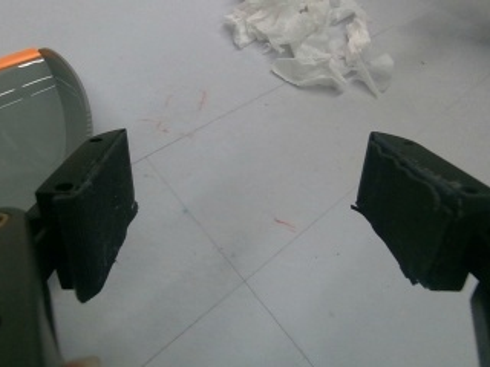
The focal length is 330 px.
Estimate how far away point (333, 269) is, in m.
0.17
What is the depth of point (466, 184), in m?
0.08
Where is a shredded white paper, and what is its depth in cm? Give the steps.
Position in the image: (313, 28)
Opposite edges: (233, 32), (370, 48)
Apparent span = sqrt((370 - 233)**2 + (48 - 32)**2) = 138 px
True span ~ 11.0 cm
Distance = focal length * true span / apparent span = 330 * 11.0 / 138 = 26.3 cm
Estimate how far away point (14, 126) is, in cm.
18.8
